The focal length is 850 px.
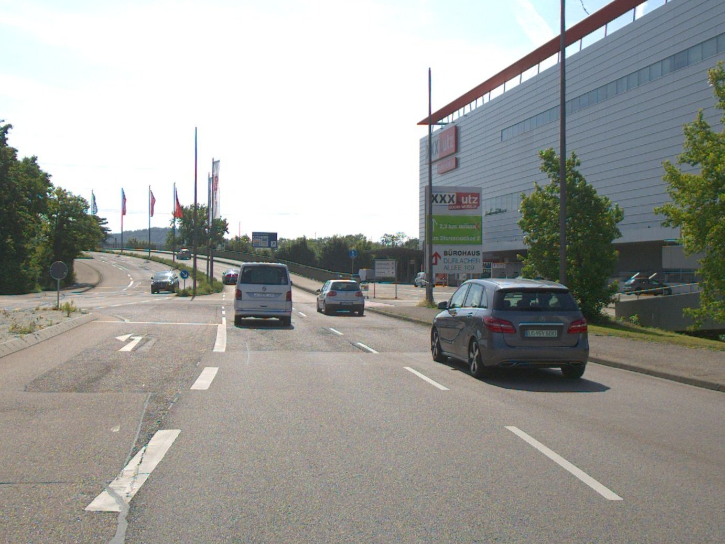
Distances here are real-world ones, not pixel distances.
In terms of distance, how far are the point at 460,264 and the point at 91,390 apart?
34.0 m

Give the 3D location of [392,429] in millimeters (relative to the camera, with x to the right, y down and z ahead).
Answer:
(300, 1503, 8503)

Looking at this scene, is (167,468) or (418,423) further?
(418,423)

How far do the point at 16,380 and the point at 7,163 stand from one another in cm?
6143

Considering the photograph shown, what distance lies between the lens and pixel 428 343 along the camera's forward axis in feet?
65.5

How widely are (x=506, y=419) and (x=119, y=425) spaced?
13.4 feet

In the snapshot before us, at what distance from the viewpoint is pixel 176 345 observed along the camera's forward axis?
1757 cm

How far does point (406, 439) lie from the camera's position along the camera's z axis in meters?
7.90

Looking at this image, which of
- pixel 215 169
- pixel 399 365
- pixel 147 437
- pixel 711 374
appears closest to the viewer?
pixel 147 437

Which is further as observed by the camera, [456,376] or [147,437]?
[456,376]

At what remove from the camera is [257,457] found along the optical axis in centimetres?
704

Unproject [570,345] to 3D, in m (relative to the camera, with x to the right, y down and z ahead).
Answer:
(3.05, 1.04, 12.61)

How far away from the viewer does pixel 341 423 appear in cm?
878

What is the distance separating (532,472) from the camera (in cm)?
667

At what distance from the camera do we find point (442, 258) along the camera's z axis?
43.4 metres

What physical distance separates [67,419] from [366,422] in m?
3.12

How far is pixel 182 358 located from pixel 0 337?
4.18 m

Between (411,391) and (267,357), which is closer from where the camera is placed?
(411,391)

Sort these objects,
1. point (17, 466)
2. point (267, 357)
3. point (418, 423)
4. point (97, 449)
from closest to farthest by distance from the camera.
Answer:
point (17, 466) → point (97, 449) → point (418, 423) → point (267, 357)

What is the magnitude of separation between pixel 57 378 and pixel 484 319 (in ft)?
20.5

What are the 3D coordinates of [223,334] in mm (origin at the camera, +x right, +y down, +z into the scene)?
(-3470, 1499, 20969)

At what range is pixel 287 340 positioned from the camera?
19.9 m

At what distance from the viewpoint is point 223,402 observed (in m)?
10.2
